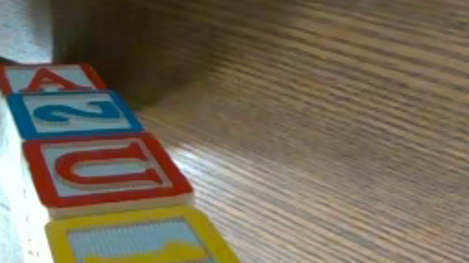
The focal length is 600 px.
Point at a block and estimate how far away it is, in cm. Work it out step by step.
Pixel: (111, 173)
Opposite edges: (32, 182), (172, 163)
Size in the image = √((172 - 32)² + (182 - 163)²) = 141 px
Real size ≈ 3.0 cm
Distance = focal length · real size / size in the image = 600 · 3.0 / 141 = 12.8 cm
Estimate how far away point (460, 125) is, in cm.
12.4
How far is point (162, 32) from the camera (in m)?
0.165
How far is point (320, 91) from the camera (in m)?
0.141
